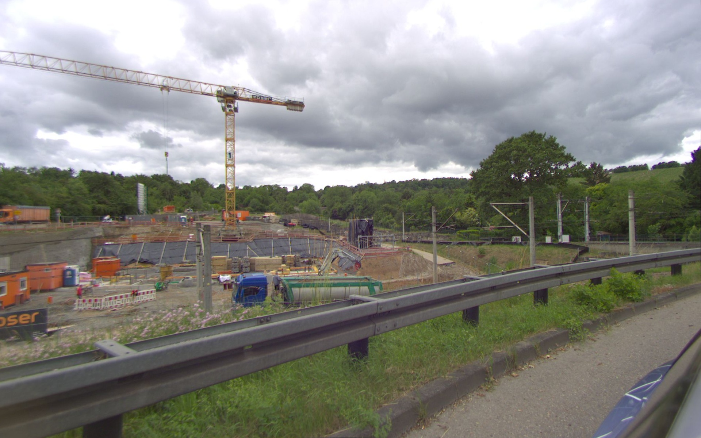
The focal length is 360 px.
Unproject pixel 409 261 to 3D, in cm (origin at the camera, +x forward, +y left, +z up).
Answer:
(5212, -921, -639)

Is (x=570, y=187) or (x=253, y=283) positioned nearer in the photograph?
(x=253, y=283)

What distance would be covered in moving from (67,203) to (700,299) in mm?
98023

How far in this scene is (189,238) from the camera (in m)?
66.5

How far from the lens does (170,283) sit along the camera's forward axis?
42836mm

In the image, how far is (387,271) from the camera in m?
49.2

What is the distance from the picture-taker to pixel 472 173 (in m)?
69.1

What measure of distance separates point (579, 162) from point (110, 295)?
71663 millimetres

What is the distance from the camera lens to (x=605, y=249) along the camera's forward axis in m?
44.2

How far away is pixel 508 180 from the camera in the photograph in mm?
76660

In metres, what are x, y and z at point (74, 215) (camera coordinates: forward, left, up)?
(78.84, 59.04, -0.19)

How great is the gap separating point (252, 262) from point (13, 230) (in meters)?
30.7

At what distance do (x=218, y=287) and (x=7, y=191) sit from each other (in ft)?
179

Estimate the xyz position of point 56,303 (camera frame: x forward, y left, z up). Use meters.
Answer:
(33.98, 27.10, -8.02)

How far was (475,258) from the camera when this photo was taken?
54.2 metres

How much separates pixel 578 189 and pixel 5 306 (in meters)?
77.3

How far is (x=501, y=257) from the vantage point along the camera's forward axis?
50.3 meters

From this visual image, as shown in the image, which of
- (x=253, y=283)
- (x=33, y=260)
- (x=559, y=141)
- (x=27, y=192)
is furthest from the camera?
(x=27, y=192)

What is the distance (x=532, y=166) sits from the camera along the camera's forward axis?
58952 mm

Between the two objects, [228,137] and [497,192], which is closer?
[497,192]

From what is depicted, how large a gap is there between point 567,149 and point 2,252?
8163 cm

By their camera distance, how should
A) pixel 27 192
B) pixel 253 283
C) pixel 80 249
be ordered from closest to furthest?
1. pixel 253 283
2. pixel 80 249
3. pixel 27 192

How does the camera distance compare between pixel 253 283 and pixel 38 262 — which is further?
pixel 38 262
